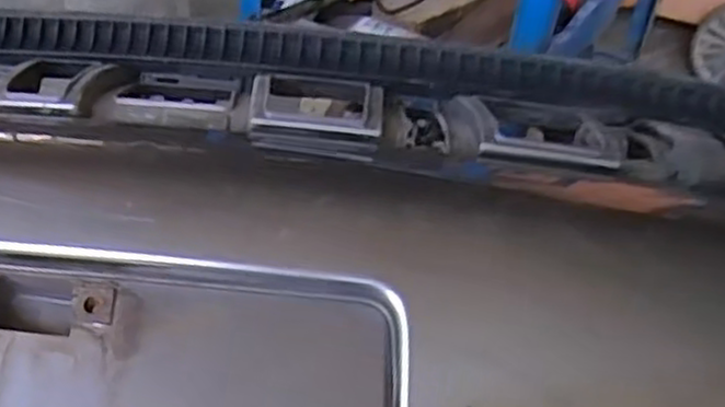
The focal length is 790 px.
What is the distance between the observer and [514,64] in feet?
1.73

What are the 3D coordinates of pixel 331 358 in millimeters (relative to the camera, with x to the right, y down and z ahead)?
(-15, 67, 343)

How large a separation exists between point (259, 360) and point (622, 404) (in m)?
0.44

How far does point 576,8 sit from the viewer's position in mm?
1036

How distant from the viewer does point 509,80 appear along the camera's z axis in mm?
523

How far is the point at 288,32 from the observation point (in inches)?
19.94

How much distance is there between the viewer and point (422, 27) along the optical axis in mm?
995

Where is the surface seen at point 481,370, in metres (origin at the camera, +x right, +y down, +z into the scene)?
(0.098, 0.150, 0.745)

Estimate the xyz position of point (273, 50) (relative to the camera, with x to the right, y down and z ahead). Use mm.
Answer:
(-58, -96, 503)

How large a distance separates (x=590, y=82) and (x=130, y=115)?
285 mm

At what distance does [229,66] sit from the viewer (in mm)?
499

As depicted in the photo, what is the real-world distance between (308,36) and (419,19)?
0.52 metres

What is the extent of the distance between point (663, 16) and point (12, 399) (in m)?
1.68

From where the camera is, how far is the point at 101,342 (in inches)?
13.16

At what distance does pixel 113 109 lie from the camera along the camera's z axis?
1.390 ft

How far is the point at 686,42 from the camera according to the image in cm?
177.0
